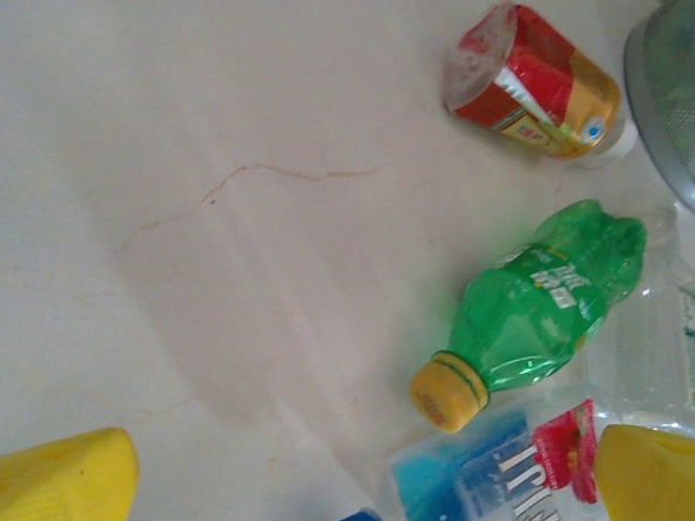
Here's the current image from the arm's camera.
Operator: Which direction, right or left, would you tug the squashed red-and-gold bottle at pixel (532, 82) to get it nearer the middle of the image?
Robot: left
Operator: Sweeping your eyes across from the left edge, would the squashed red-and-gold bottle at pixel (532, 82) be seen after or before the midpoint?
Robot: after
